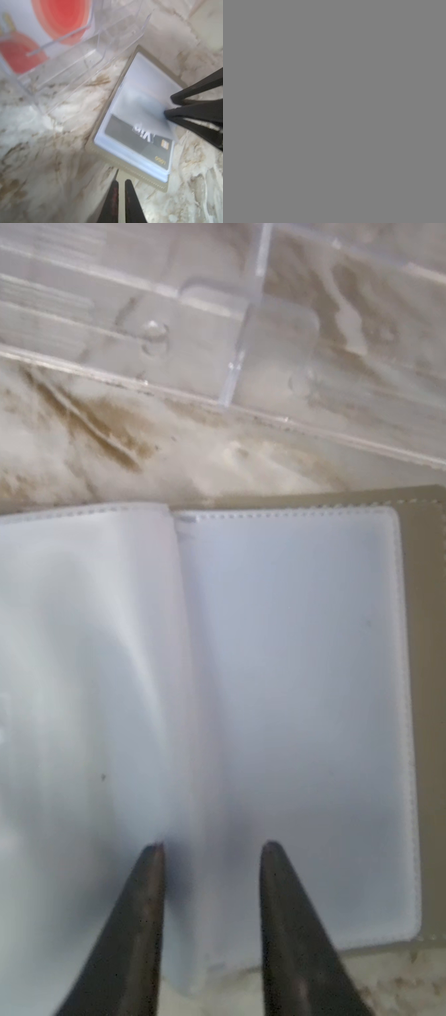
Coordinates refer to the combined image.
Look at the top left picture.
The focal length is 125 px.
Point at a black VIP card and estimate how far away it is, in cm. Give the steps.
Pixel: (138, 139)
Edge pixels: (135, 151), (145, 129)
Size in pixels = sqrt((145 - 135)^2 + (151 - 129)^2) = 24 px
Physical size: about 2.7 cm
Depth = focal length * physical size / size in pixels = 125 * 2.7 / 24 = 14.1 cm
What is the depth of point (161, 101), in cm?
17.9
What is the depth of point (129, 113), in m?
0.15
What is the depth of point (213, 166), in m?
0.19
